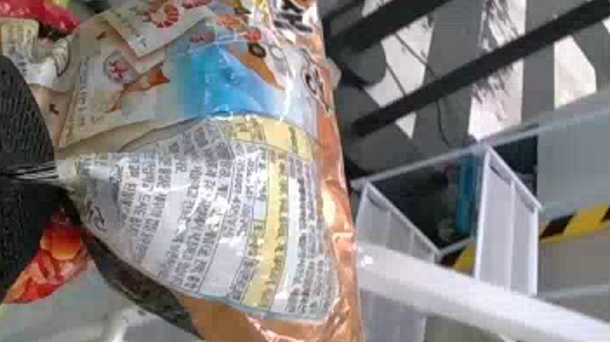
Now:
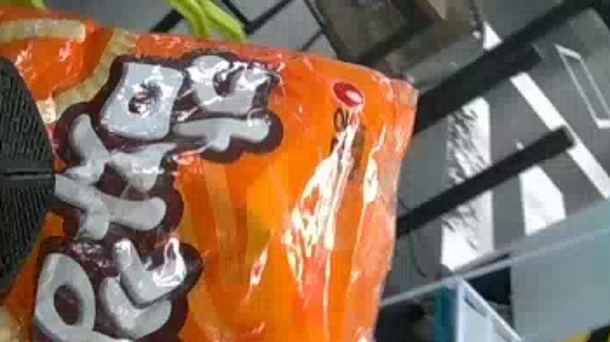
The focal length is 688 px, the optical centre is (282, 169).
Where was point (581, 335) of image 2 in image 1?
[602, 205]
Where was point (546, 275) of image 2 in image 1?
[572, 146]
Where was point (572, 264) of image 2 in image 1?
[601, 136]
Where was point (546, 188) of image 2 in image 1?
[579, 62]
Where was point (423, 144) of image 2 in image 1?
[456, 13]
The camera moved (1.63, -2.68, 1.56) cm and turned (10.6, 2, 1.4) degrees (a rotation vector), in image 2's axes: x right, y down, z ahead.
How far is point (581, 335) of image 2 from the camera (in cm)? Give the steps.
Match in image 1: (602, 205)
Lens distortion: small
Without the rotation = (602, 205) rotated by (-10.6, -2, -1.4) degrees = (583, 326)
Parallax in y = 326 - 335 = -9 px, too small to triangulate
Estimated depth ~ 191.8 cm
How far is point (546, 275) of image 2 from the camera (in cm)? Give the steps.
Match in image 1: (572, 146)
Lens distortion: small
Without the rotation = (572, 146) rotated by (-10.6, -2, -1.4) degrees = (548, 267)
Parallax in y = 267 - 275 = -8 px, too small to triangulate
Estimated depth ~ 209.3 cm
